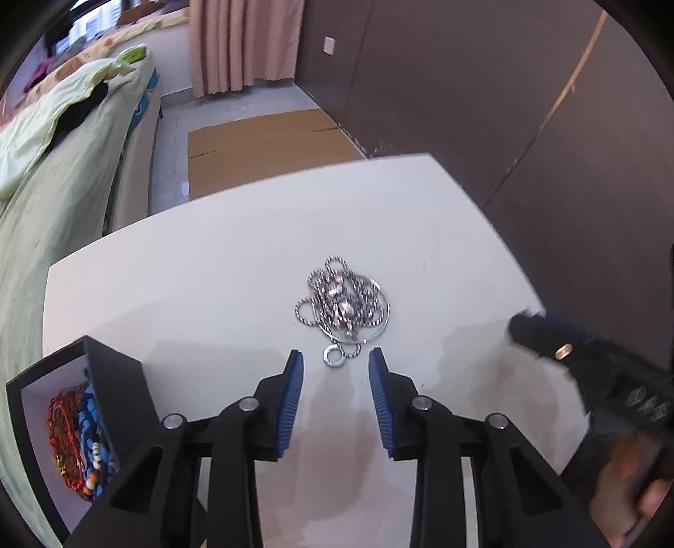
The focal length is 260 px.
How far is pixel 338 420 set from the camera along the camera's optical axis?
14.0 centimetres

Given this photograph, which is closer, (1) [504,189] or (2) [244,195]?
(2) [244,195]

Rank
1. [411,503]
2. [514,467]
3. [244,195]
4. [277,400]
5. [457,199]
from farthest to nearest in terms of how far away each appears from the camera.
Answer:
[457,199]
[244,195]
[411,503]
[277,400]
[514,467]

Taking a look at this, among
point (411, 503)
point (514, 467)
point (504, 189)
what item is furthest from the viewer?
point (504, 189)

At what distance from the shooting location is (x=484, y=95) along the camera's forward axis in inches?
16.43

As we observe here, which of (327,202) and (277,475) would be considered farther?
(327,202)

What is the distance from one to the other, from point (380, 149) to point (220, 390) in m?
0.979

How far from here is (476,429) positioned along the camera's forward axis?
0.065m

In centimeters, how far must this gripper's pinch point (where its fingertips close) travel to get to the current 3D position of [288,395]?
4.5

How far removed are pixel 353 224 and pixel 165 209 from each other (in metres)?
0.822

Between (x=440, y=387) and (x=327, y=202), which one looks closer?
(x=440, y=387)

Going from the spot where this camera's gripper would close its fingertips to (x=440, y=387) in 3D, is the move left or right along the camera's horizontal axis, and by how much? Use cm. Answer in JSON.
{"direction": "right", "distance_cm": 7.0}

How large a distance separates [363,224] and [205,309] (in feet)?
0.451

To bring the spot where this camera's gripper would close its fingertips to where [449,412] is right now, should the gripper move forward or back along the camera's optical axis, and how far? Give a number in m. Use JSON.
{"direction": "back", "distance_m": 0.058}

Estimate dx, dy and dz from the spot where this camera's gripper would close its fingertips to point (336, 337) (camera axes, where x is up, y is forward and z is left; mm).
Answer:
(4, 31, 0)

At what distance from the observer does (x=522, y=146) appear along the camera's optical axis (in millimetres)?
402

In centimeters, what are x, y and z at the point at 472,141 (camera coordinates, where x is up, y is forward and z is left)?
(37.9, 52.3, -34.9)

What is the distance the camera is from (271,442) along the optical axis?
6.3 cm

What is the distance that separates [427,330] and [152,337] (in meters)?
0.191

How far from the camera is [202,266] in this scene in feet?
0.551

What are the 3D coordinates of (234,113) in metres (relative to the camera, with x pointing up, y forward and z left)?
(0.906, 1.035, 0.530)

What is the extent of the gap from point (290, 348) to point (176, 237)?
128mm

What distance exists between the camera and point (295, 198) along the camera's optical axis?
0.685ft

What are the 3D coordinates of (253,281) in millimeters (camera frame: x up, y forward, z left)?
(5, 170, 57)

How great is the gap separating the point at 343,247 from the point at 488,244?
147 millimetres

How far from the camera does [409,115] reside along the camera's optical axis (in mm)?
671

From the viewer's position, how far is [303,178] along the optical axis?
22.1 centimetres
